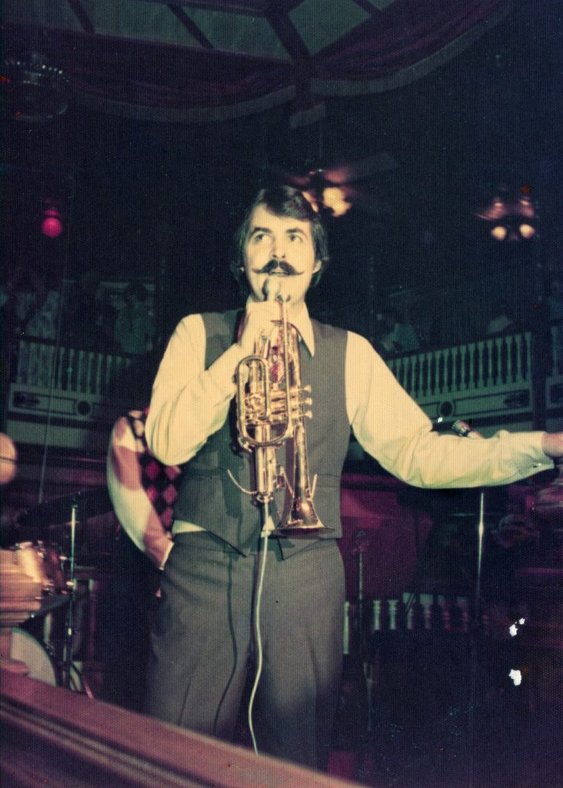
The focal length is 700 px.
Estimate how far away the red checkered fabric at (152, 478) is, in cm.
212.3
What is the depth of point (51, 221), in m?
5.28
